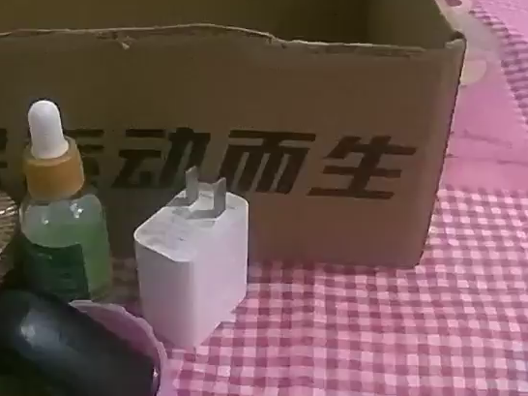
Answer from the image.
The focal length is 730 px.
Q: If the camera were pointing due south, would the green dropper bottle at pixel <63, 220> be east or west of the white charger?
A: east
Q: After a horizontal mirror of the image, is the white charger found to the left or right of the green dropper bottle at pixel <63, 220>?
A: left
